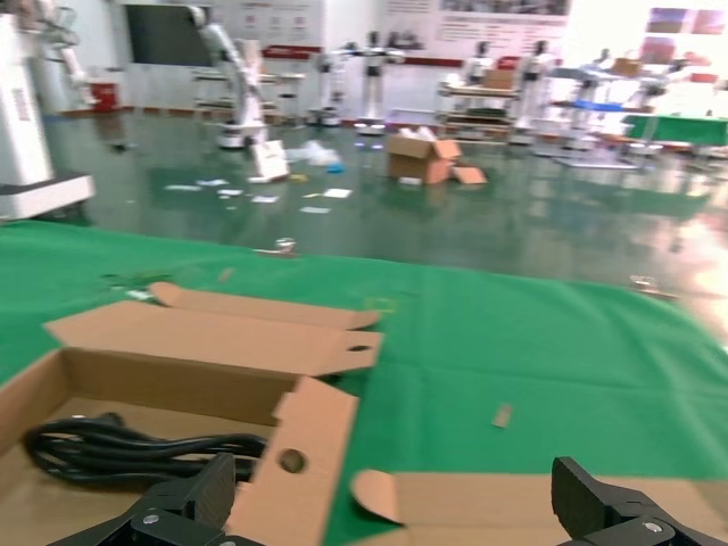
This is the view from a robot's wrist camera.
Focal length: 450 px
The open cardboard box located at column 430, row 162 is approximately 0.338 metres in width.
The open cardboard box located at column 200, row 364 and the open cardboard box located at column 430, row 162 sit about 3.831 metres from each other.
